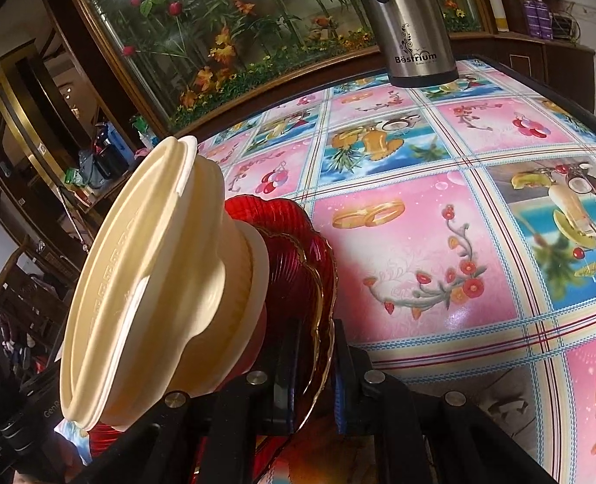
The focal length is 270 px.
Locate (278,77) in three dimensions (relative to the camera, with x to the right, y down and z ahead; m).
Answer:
(-0.103, -0.791, 1.109)

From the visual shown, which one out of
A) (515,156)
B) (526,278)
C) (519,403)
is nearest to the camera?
(519,403)

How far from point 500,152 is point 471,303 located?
152 millimetres

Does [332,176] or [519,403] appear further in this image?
[332,176]

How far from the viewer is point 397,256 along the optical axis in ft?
0.51

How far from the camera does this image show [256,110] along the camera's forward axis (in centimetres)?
119.2

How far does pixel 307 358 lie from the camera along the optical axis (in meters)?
0.10

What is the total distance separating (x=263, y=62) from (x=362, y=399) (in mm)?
1403

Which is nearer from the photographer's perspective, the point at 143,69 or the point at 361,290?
the point at 361,290

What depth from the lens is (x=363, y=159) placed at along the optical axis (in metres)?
0.25

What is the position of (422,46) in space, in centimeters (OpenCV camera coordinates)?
(18.2, -30.2, 29.4)

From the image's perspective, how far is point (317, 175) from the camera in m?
0.26

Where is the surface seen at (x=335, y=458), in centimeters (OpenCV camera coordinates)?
(1.6, 9.7, 9.1)

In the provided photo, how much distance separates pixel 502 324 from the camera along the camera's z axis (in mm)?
97

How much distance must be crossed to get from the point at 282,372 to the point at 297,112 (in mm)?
471

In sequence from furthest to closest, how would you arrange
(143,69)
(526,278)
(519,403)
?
1. (143,69)
2. (526,278)
3. (519,403)

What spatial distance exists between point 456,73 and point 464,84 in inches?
1.90

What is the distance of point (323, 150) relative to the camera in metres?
0.30

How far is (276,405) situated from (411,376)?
0.07 m

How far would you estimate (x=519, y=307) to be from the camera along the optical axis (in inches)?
3.83

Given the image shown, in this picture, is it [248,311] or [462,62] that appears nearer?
[248,311]

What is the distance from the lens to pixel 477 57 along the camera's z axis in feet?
1.22

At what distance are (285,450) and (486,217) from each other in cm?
18.0
